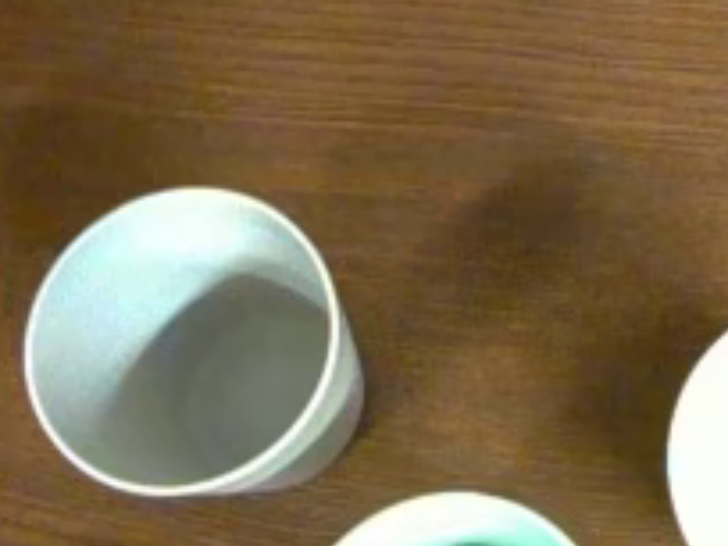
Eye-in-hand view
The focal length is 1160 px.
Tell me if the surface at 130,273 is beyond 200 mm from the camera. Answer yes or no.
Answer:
Yes.
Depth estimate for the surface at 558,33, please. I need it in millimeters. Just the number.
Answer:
396
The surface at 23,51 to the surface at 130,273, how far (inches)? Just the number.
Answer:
5.9
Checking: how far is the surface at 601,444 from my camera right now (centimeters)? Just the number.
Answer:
35.2
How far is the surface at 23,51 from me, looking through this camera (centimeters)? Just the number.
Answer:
43.9
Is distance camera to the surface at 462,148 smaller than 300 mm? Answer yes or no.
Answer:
No.
